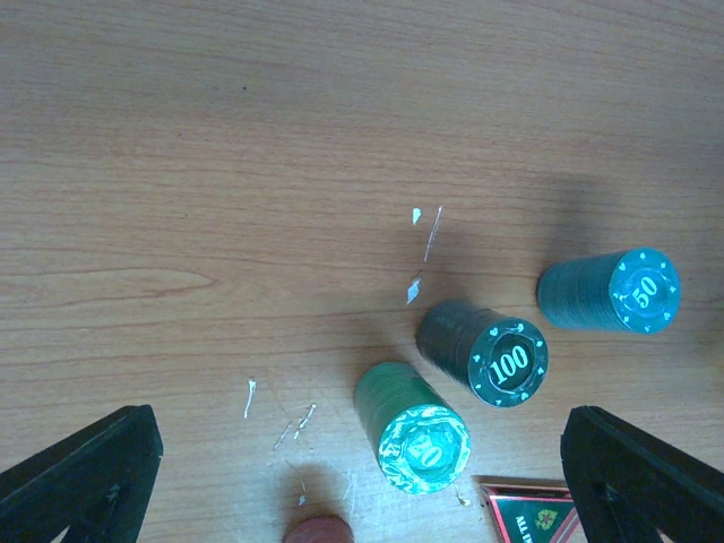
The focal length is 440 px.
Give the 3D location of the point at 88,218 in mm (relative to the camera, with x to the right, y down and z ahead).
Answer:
(-119, -24, 195)

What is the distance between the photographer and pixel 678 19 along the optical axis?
0.253 m

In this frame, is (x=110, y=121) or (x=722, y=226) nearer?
(x=110, y=121)

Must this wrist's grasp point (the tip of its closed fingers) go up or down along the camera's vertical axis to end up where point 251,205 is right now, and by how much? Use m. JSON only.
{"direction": "up", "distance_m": 0.067}

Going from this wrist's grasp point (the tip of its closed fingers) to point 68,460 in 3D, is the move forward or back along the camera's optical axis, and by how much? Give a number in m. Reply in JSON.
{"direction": "back", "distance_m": 0.028}

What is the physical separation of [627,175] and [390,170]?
0.465 ft

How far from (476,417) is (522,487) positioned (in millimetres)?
51

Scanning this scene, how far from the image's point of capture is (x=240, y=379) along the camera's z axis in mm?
213

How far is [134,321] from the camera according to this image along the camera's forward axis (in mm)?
201

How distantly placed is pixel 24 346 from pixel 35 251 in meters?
0.042

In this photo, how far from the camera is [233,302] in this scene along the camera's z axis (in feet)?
0.689

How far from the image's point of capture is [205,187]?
205 millimetres

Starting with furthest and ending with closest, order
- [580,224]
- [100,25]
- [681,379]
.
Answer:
[681,379] > [580,224] > [100,25]

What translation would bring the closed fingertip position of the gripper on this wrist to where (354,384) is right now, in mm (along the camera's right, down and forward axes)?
(-2, 22, 130)

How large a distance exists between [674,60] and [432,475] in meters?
0.268

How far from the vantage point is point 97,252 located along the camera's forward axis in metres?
0.196

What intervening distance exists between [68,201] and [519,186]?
0.723ft

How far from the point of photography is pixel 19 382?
0.192 metres

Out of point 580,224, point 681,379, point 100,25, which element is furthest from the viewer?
point 681,379

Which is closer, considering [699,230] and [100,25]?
[100,25]

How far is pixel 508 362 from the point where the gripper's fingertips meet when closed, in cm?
10.6

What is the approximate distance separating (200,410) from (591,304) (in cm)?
18.9

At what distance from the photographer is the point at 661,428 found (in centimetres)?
26.8

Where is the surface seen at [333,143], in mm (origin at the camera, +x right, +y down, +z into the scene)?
(-12, -64, 216)

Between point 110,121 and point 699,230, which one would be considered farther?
point 699,230

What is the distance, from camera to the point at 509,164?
23.6 centimetres

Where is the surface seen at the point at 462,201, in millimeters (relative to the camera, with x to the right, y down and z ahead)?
(55, -38, 232)
